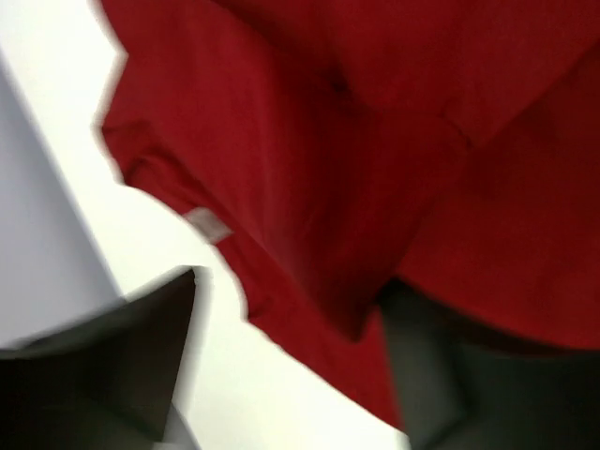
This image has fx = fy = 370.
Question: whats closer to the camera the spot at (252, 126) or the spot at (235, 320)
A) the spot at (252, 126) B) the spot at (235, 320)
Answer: A

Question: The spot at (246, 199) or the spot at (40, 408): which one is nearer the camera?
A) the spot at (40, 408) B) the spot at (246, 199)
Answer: A

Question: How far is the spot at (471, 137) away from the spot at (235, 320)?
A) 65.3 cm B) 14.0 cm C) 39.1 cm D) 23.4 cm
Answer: D

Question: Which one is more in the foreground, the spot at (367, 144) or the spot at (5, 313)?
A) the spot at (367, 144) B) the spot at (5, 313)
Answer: A

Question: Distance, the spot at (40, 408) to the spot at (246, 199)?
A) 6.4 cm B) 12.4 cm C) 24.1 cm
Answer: B

